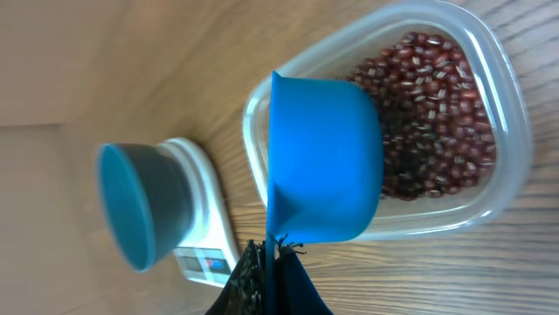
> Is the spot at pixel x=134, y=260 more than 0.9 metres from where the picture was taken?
No.
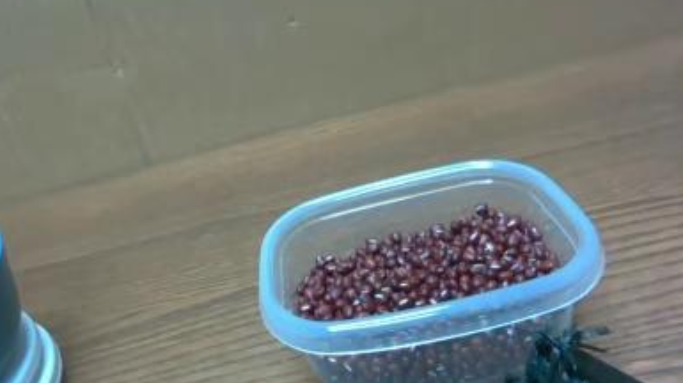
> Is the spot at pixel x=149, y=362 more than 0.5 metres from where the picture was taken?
No.
